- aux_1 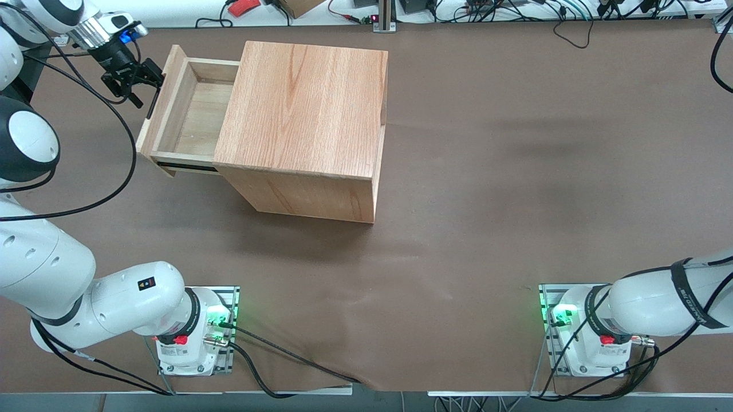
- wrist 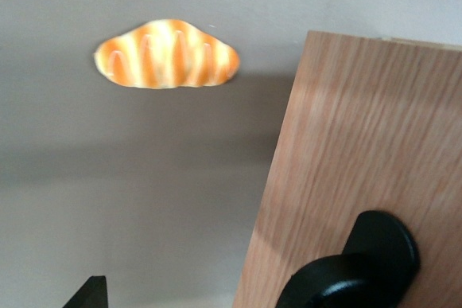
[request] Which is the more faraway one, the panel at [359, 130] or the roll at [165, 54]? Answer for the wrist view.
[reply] the roll
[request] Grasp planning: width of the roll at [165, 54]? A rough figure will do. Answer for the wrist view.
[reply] 6 centimetres, roughly.
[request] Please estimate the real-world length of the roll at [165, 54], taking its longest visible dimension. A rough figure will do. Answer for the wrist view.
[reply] It's about 13 centimetres long.
